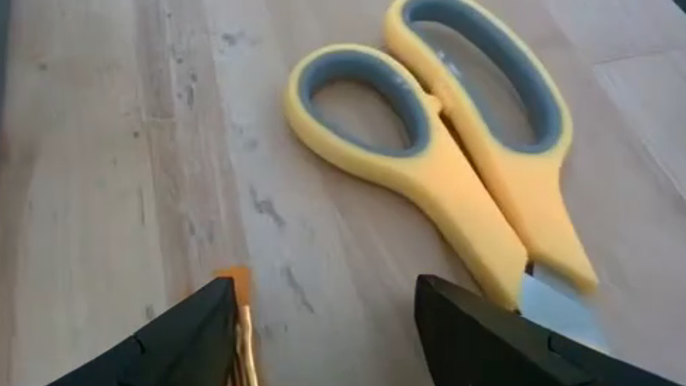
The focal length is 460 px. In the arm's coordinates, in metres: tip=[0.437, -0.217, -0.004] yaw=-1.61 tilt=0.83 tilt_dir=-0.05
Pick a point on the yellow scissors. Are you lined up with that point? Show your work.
Yellow scissors: at (461, 164)
Where the gripper would land if it went straight down: (321, 290)
Error right in the picture ≈ 0.034 m
Error up in the picture ≈ 0.027 m
Picture right, in the arm's axes = (cos(yaw), sin(yaw)) = (cos(-1.61), sin(-1.61)) = (-0.039, -0.999)
Picture up, in the arm's axes = (-sin(yaw), cos(yaw)) = (0.999, -0.039)
Move = error right × picture right + error up × picture up = 0.034 × (-0.039, -0.999) + 0.027 × (0.999, -0.039) = (0.026, -0.035) m
Goal = tip + move = (0.437, -0.217) + (0.026, -0.035) = (0.463, -0.252) m
Distance to move = √(0.026² + (-0.035)²) = 0.044 m
Lined up (within 0.02 m)? 0.044 ≥ 0.02, so no
